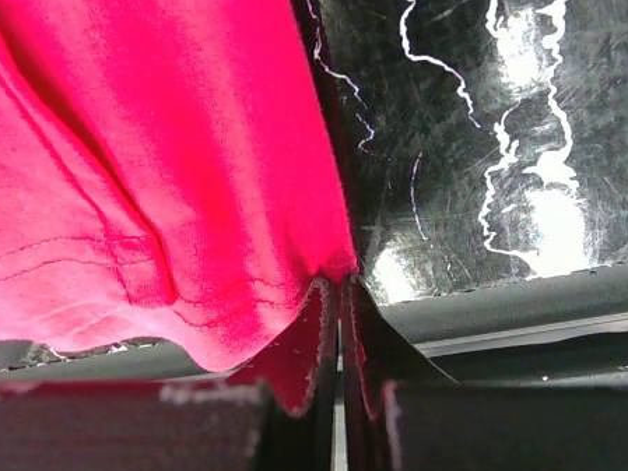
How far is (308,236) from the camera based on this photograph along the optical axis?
13.1 centimetres

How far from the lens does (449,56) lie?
0.10m

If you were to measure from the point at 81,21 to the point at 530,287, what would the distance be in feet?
0.44

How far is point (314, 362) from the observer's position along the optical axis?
8.8 cm

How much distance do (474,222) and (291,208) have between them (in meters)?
0.04

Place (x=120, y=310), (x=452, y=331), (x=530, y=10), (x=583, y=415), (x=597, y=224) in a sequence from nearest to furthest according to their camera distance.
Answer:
1. (x=583, y=415)
2. (x=530, y=10)
3. (x=597, y=224)
4. (x=120, y=310)
5. (x=452, y=331)

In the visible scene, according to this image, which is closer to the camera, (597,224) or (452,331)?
(597,224)

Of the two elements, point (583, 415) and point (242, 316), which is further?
point (242, 316)

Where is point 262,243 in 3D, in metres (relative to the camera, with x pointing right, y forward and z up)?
(-0.012, 0.131, -0.002)

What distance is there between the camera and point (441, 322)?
0.17 meters

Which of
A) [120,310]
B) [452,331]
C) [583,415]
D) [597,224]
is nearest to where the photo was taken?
[583,415]

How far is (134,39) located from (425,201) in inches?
2.81

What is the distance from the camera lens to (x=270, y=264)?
0.440ft

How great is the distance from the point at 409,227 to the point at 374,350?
1.94 inches

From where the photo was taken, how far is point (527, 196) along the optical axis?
0.404ft

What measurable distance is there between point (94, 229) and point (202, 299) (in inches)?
1.22

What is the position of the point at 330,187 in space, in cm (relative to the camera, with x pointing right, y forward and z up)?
(0.4, 12.4, 1.1)

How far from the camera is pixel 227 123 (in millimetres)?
113

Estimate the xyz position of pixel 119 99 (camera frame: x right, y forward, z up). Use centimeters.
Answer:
(-4.0, 11.3, 2.8)

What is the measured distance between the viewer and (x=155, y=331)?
0.510ft

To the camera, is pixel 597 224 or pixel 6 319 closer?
pixel 597 224

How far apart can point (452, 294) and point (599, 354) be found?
0.179ft

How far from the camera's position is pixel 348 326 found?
4.18 inches
